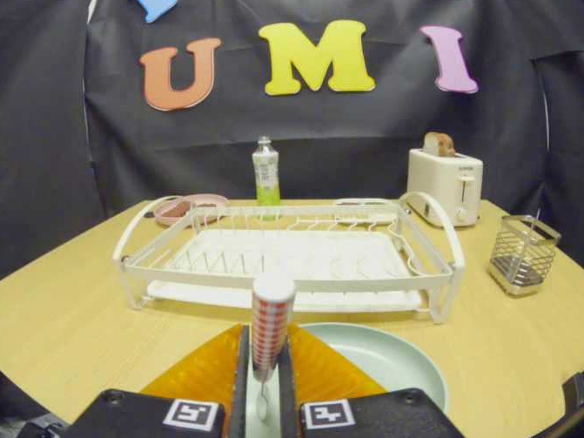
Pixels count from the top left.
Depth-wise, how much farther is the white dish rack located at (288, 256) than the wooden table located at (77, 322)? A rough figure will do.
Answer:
204 millimetres
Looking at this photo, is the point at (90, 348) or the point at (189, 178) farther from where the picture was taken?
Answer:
the point at (189, 178)
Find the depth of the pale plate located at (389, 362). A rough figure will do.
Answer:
235 millimetres
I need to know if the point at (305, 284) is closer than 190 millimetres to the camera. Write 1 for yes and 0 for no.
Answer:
0
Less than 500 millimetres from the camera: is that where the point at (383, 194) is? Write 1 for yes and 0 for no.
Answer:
0
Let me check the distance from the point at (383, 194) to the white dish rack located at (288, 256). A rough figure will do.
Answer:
539 millimetres
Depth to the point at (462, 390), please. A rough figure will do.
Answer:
177 millimetres
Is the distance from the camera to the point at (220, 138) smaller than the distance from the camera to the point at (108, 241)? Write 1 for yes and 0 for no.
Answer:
0
